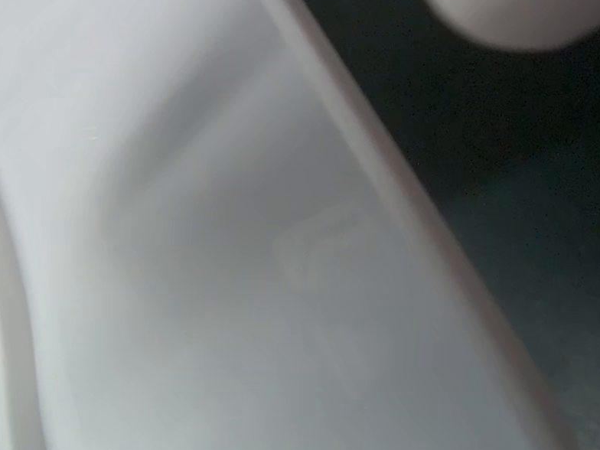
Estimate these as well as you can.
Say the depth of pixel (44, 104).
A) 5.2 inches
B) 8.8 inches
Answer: A) 5.2 inches
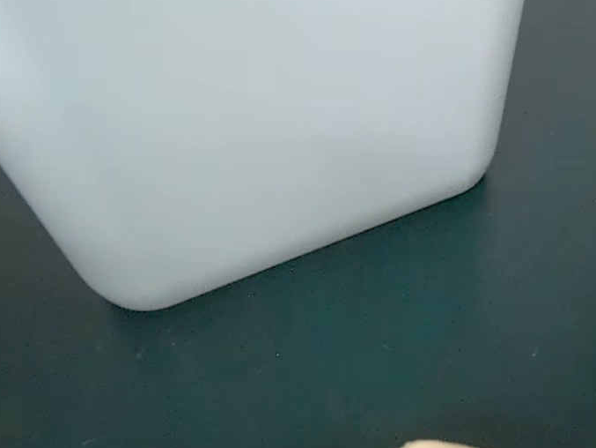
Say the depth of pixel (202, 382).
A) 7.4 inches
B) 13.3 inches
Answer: A) 7.4 inches
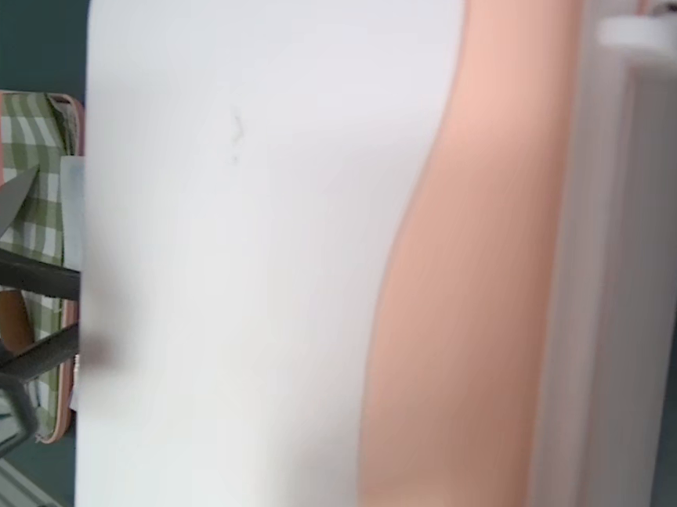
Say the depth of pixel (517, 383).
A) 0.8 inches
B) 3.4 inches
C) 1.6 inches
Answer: B) 3.4 inches
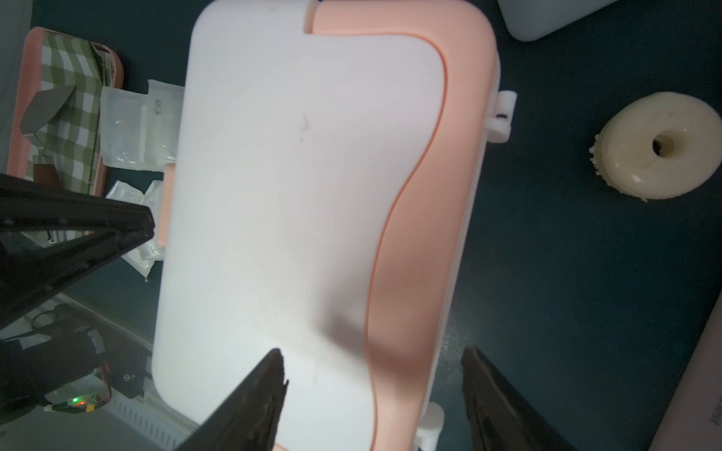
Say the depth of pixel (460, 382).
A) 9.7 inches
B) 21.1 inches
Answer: A) 9.7 inches
